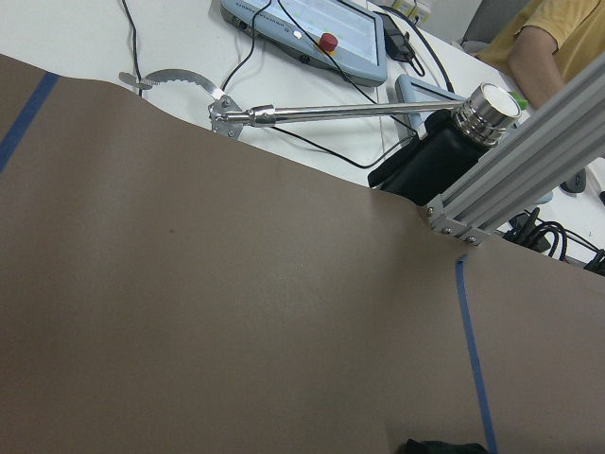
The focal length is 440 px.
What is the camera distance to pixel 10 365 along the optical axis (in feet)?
0.773

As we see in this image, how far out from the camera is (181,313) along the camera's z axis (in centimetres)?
29.4

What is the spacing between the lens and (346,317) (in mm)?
352

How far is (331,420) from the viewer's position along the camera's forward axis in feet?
0.982

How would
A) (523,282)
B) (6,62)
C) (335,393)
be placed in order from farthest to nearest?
(523,282) → (6,62) → (335,393)

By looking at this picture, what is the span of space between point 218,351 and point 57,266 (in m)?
0.115

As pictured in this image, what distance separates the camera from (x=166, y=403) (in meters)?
0.260

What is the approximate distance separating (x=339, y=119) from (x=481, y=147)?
0.292 metres

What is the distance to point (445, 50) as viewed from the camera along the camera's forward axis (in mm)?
1012

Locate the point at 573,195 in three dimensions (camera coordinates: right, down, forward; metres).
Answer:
(0.556, -0.070, 0.902)

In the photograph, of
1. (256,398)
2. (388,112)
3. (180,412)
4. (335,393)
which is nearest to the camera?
(180,412)

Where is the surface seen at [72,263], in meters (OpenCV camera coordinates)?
(-0.147, 0.022, 0.279)

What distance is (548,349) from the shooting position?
0.441 metres

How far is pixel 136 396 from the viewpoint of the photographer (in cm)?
25.5

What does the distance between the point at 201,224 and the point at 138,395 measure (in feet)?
0.431

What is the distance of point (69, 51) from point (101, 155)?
274 millimetres

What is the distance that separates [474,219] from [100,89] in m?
0.363

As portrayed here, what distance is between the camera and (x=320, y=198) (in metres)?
0.412

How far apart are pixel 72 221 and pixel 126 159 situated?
0.226ft

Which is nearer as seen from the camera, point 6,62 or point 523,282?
point 6,62

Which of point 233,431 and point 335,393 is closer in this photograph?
point 233,431

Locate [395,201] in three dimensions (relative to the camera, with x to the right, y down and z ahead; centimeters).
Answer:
(9.6, -2.9, 45.5)

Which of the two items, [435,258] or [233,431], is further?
[435,258]
